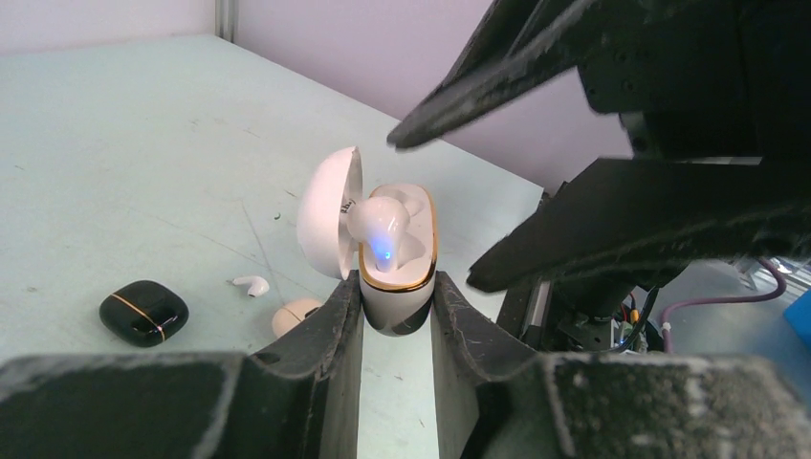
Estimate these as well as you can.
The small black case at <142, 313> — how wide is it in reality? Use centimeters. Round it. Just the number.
5
